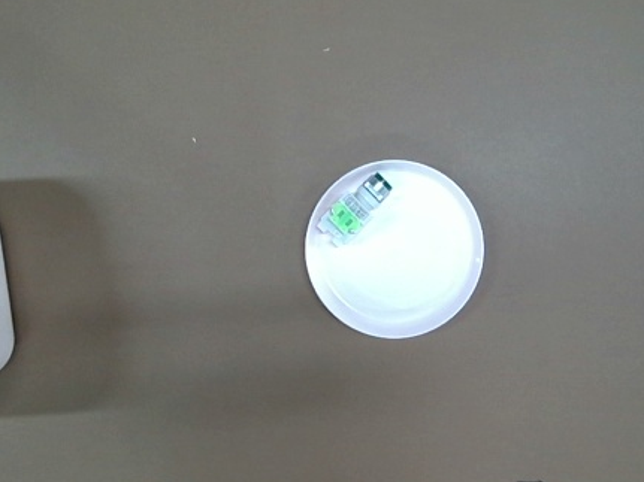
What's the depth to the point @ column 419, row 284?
60 centimeters

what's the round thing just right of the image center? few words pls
white round plate or shallow dish

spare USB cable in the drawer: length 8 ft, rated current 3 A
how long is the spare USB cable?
The spare USB cable is 8 ft long.

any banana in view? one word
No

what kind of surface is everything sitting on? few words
plain brownish-grey flat surface

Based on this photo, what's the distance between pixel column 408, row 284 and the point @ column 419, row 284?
1 centimeter

